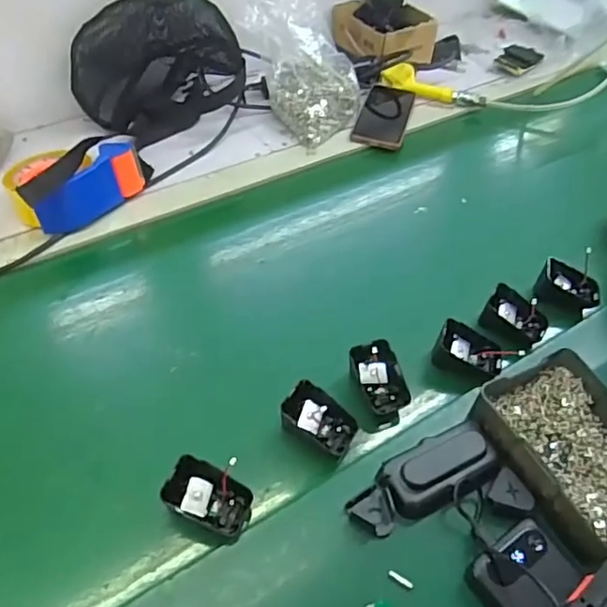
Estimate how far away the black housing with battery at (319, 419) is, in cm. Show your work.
Edges: (284, 399), (352, 441)
Actual span: about 7.3 cm
Apparent span = sqrt((352 - 284)^2 + (441 - 399)^2) = 80 px
Focal length: about 560 px
Depth = focal length * actual span / apparent span = 560 * 7.3 / 80 = 51.1 cm
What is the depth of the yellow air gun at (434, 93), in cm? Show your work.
Edges: (385, 69), (485, 105)
Actual span: about 17.8 cm
Apparent span = sqrt((485 - 385)^2 + (105 - 69)^2) = 106 px
Depth = focal length * actual span / apparent span = 560 * 17.8 / 106 = 94.0 cm
